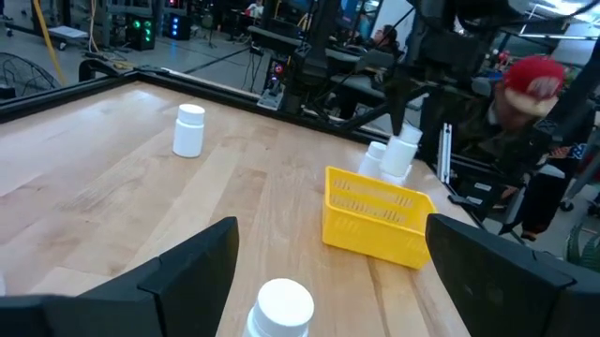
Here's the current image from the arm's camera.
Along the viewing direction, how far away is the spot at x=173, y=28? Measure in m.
3.437 m
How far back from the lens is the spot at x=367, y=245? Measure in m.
0.347 m
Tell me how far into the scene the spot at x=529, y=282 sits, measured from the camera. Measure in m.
0.063 m
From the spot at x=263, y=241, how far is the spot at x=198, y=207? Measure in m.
0.087 m
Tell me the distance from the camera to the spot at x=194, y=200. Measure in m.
0.354 m
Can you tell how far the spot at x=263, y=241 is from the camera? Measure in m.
0.326 m
